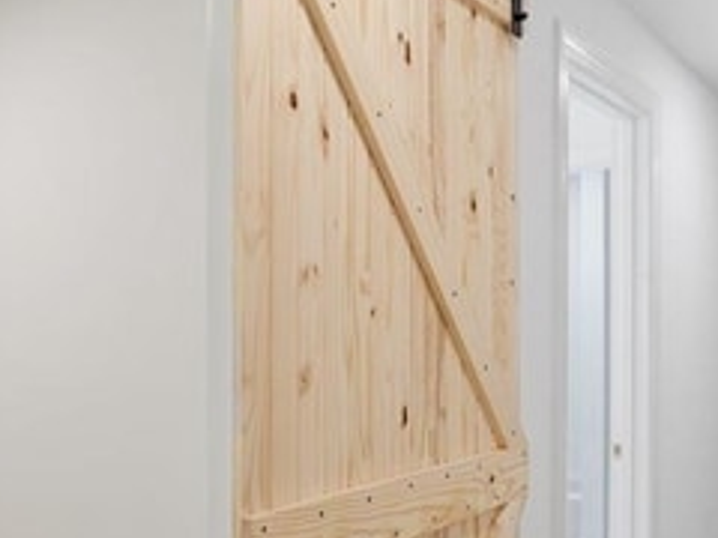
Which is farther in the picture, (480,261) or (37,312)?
(37,312)

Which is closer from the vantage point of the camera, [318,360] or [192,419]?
[318,360]

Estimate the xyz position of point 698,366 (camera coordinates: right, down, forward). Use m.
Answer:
(1.34, 0.40, 3.81)

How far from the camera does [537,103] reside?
2.32m

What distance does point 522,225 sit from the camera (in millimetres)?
2220

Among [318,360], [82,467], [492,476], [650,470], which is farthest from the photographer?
[650,470]

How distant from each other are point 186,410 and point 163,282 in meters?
0.32

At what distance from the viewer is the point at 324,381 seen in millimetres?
1432

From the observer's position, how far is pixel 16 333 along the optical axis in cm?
246

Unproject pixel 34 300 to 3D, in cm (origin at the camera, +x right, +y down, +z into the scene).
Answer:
(-91, 9, 242)

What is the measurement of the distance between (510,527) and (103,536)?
102 cm

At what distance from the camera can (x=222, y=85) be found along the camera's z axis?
1284 mm

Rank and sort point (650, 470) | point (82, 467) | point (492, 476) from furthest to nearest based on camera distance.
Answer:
point (650, 470) → point (82, 467) → point (492, 476)

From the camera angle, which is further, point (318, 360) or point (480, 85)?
point (480, 85)

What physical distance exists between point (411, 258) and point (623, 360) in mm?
1732

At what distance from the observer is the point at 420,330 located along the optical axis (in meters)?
1.71

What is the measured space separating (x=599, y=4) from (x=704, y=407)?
6.14 feet

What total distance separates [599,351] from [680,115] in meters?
1.86

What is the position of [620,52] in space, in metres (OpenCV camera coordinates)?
(0.79, -0.66, 2.95)

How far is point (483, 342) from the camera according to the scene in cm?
191

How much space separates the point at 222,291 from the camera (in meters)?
1.27

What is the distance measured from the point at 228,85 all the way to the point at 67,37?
4.31 feet

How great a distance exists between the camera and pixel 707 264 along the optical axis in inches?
156
